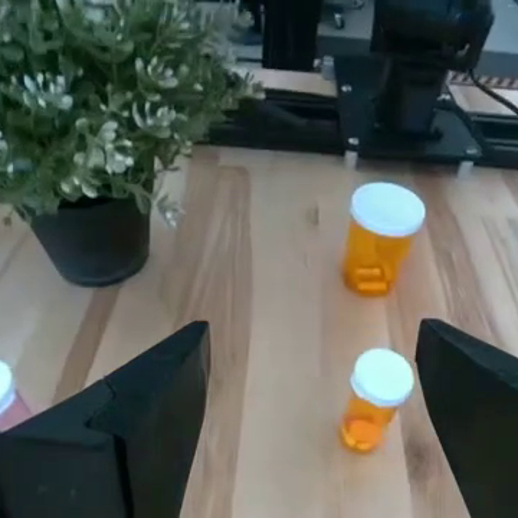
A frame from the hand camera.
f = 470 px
<question>Hey, can you tell me if the small orange medicine bottle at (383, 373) is narrower than 3.3 cm? (Y/N)</question>
<answer>Y</answer>
<question>Measured from the camera's view, what's the offset of the dark pot at (95, 236) from the small orange medicine bottle at (383, 373) in left/right, up/down and forward/back? (Unit: centimeters)</question>
<answer>left 15.5, up 6.5 and forward 6.7</answer>
<question>Is the white cap at (386, 207) too wide for fingers limited to a 8 cm opening? (Y/N)</question>
<answer>N</answer>
<question>To get to the small orange medicine bottle in this view, which way must the potted plant slide, left or right?</question>
<answer>right</answer>
<question>Does the dark pot at (95, 236) have to move farther from or closer to the camera to get to the potted plant?</question>
<answer>closer</answer>
